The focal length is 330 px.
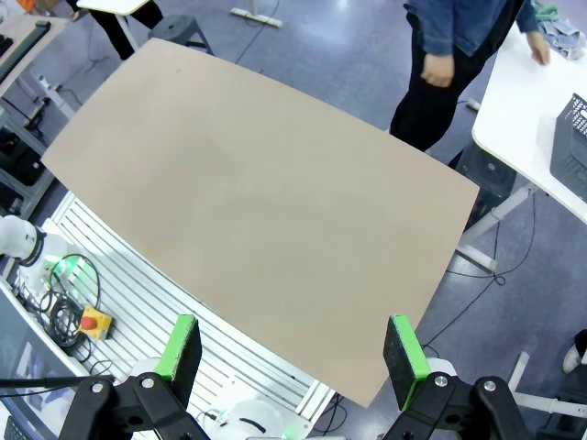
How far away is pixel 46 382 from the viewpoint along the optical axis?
1.525ft

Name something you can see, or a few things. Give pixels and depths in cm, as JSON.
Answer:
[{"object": "beige table", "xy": [258, 192], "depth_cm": 77.9}, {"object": "basket", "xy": [575, 137], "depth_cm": 69.9}]

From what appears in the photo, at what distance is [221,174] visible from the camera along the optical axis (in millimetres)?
801

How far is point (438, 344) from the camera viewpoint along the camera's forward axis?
4.801 ft

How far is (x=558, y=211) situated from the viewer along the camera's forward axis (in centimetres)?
164.2

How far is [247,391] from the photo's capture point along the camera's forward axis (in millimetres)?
752

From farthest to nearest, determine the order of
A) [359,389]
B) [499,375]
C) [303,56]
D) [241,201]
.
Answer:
[303,56] → [499,375] → [241,201] → [359,389]

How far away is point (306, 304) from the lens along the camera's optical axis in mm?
690

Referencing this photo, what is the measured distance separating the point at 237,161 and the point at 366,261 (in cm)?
39.5

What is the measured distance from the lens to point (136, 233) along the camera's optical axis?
76.0cm

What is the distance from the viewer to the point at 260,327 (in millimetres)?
677

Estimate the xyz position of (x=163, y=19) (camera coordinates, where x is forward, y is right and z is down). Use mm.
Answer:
(1769, -863, -1367)

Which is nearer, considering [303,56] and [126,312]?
[126,312]

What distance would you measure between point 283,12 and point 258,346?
254.2 centimetres

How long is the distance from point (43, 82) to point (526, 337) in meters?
2.957

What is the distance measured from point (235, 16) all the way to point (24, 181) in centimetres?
203.9

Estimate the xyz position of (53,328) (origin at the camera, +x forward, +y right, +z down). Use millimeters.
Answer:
(796, -740, 310)

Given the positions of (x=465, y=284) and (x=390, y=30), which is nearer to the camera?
(x=465, y=284)
